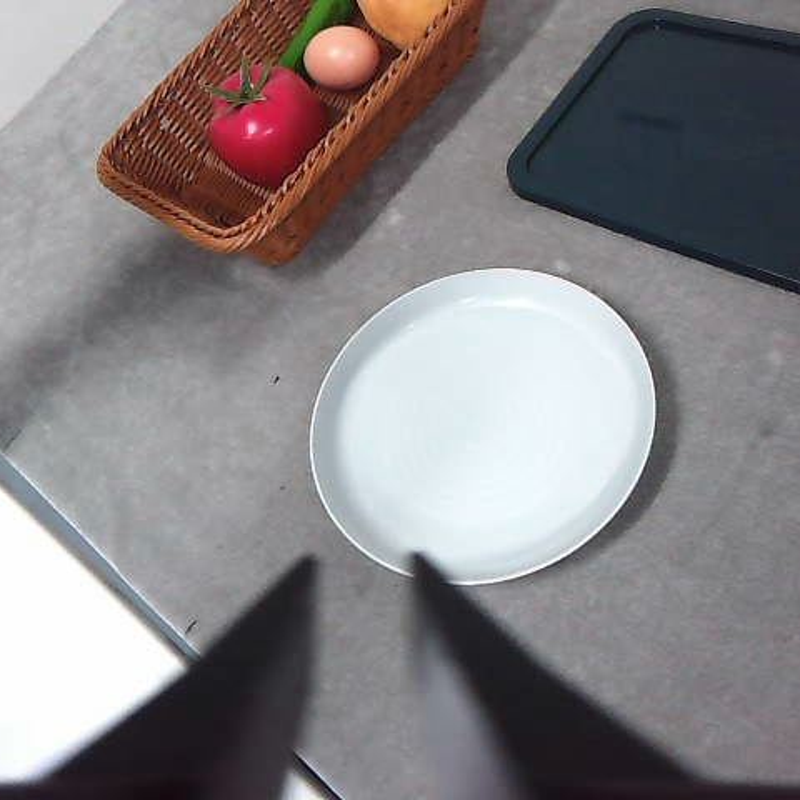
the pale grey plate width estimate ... 18 cm.
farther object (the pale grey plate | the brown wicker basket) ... The brown wicker basket.
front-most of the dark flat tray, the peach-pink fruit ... The dark flat tray.
